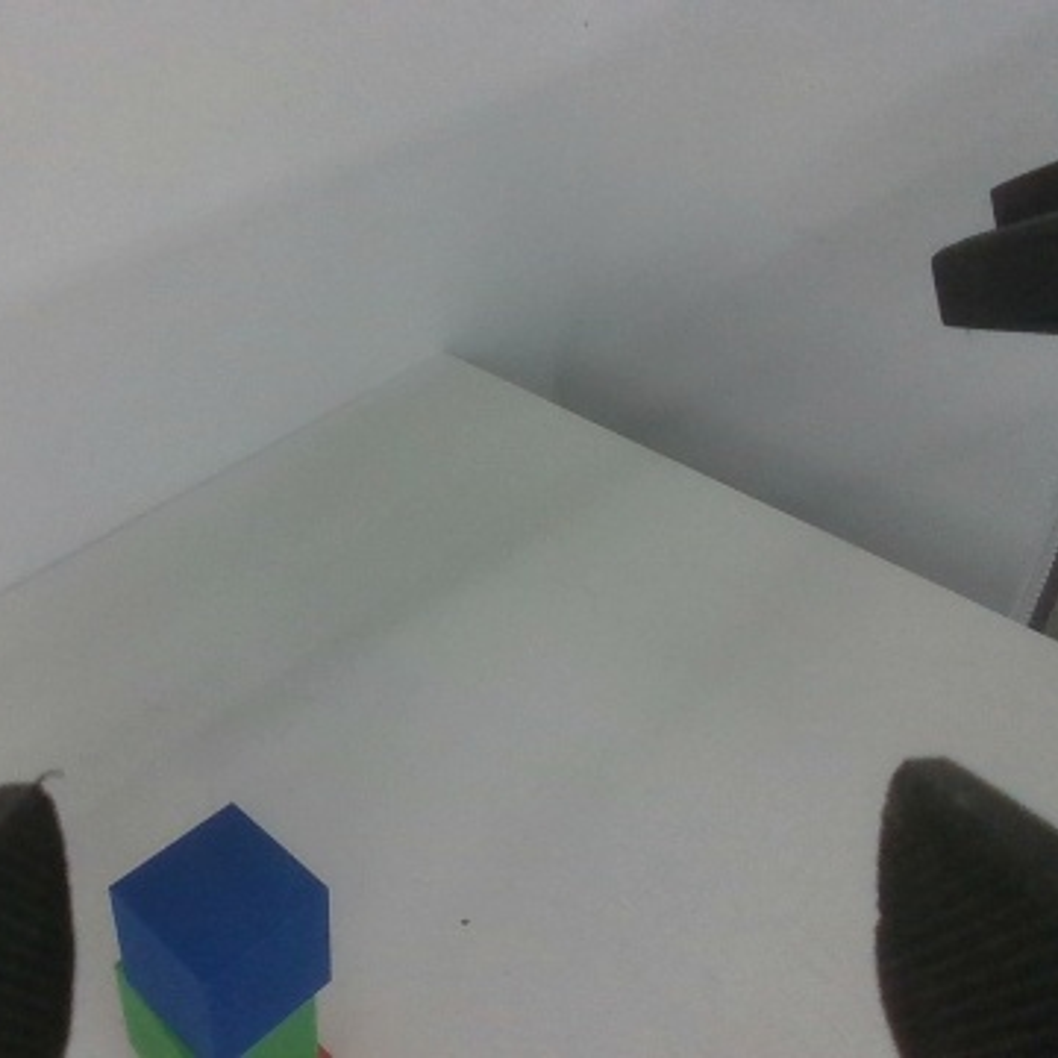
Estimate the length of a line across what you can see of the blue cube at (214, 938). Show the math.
Real span ≈ 6.9 cm
Opposite edges: (147, 1001), (298, 861)
Span in pixels = sqrt((298 - 147)^2 + (1001 - 861)^2) = 206 px
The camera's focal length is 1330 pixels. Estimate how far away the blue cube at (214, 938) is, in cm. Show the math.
Depth = focal length * real span / span in pixels = 1330 * 6.9 / 206 = 44.5 cm
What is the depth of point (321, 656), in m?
0.723
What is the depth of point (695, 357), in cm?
101.6
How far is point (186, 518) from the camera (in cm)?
81.4
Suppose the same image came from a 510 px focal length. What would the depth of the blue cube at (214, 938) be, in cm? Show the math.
Depth = focal length * real span / span in pixels = 510 * 6.9 / 206 = 17.1 cm
